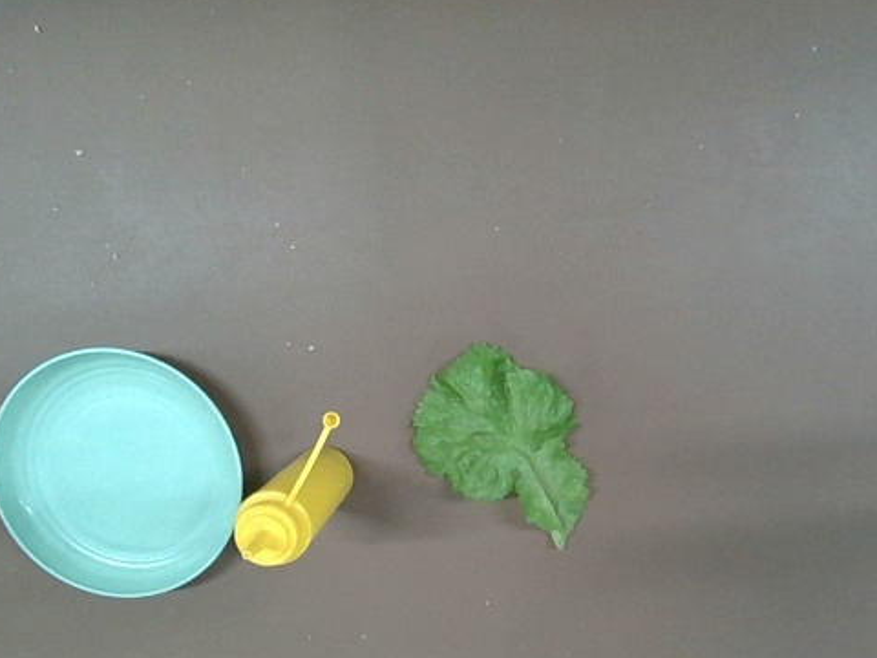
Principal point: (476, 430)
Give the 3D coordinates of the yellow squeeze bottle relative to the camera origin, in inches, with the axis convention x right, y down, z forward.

(-4.4, 2.0, 16.2)

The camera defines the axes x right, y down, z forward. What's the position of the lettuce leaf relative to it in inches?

(0.5, -0.3, 21.4)

